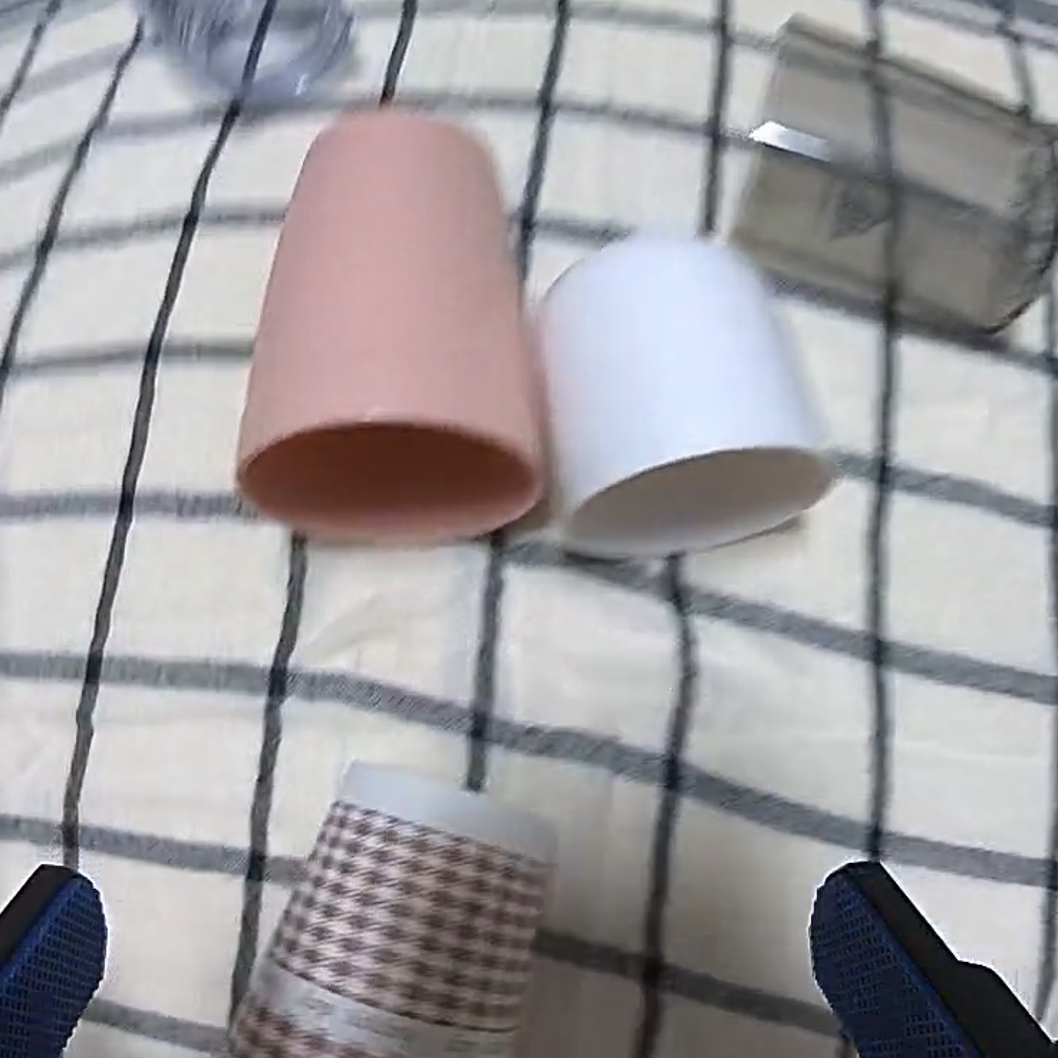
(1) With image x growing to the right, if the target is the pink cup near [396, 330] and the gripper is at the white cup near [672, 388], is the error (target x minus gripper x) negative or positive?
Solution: negative
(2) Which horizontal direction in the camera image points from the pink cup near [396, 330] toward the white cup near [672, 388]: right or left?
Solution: right
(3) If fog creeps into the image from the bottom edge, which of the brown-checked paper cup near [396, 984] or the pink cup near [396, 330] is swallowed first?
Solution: the brown-checked paper cup
